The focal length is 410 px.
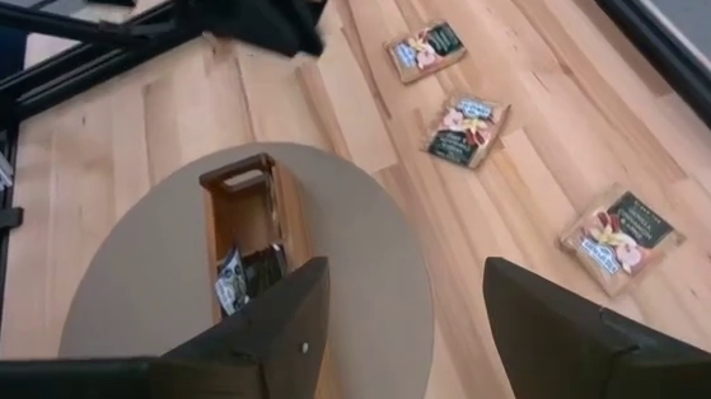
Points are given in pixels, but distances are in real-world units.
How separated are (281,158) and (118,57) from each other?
12.19 inches

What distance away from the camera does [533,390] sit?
80 millimetres

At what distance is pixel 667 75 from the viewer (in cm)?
35.9

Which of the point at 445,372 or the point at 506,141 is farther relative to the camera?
the point at 506,141

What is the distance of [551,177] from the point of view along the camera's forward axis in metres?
0.36

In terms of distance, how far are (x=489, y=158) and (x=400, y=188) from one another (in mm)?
88

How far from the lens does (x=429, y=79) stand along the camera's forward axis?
0.43 m

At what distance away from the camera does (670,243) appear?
307mm

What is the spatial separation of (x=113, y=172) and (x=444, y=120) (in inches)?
15.62

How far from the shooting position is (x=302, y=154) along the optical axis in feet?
1.45

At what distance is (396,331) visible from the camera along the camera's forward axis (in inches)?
13.44

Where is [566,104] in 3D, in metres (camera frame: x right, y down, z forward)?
(0.199, -0.089, 0.380)

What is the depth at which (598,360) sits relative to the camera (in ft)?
0.20

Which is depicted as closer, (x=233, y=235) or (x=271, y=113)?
(x=233, y=235)

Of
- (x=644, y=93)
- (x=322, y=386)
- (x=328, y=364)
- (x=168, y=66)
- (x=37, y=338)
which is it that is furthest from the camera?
(x=168, y=66)

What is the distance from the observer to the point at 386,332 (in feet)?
1.13

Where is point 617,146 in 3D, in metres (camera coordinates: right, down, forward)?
(0.230, -0.046, 0.351)

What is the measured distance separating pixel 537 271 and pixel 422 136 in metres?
0.17

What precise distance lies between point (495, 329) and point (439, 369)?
24.8 centimetres

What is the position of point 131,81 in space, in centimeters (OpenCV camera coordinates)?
(-30.3, -15.9, 57.0)

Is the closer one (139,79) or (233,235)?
(233,235)

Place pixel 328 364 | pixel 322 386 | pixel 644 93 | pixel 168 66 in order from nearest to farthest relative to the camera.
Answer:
pixel 322 386 → pixel 328 364 → pixel 644 93 → pixel 168 66

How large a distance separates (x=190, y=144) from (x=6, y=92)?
324 mm
